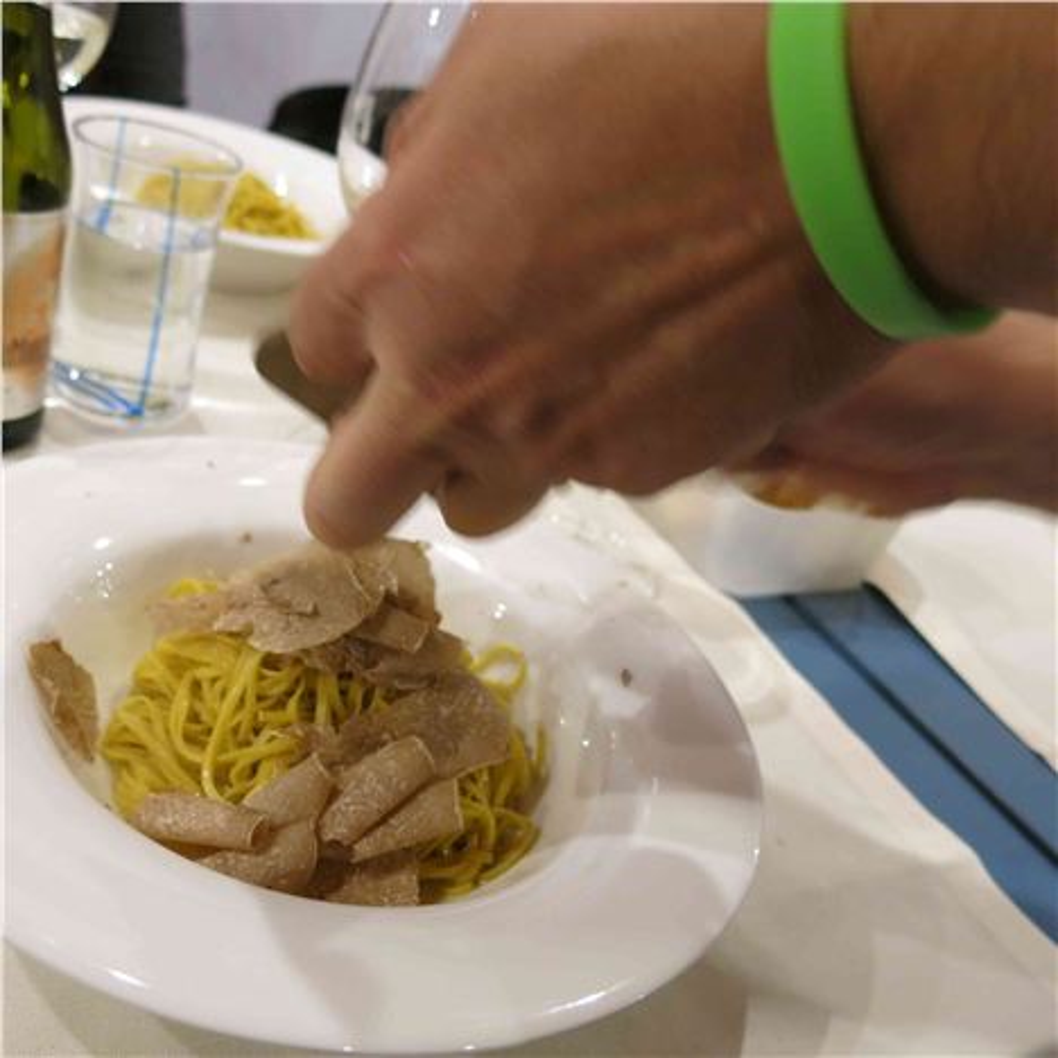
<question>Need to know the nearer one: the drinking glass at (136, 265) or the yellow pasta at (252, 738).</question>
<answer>Pretty sure it's the yellow pasta.</answer>
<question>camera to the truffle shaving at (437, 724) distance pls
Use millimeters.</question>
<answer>That's 555 mm.</answer>
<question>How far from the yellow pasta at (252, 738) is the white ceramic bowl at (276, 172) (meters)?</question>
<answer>Roughly 0.409 m in a straight line.</answer>
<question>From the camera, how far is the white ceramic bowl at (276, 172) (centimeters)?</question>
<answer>Its depth is about 91.5 cm.</answer>
